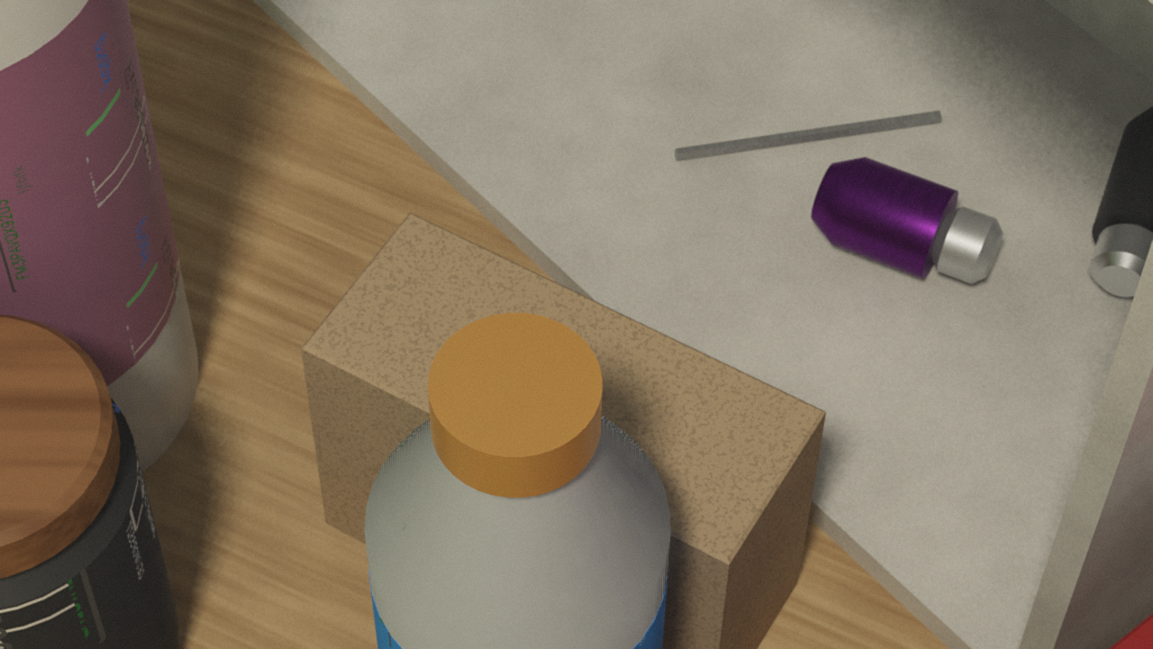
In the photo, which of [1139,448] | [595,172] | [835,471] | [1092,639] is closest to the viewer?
[1139,448]

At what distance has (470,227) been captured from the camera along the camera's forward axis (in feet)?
2.076

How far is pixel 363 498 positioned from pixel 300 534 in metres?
0.028

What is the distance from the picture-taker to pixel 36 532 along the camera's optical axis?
471 mm

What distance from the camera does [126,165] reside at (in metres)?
0.516

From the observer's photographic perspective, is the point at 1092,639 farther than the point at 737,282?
No

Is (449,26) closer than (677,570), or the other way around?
(677,570)

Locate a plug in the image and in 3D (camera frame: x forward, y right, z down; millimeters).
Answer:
(903,221), at (599, 80, -25)

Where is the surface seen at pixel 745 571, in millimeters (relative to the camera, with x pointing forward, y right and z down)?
(510, 35, 51)

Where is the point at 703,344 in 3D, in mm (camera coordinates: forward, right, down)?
(603, 31, 5)

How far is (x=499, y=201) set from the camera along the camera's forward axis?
628 mm

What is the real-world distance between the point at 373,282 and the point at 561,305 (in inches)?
1.62

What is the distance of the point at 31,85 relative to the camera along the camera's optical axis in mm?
472

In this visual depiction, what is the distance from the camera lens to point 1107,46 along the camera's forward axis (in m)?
0.660

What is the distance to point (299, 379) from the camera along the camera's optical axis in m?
0.605

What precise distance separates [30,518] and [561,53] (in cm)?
23.9

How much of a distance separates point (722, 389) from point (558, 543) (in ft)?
0.300

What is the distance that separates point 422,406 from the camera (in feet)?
1.682
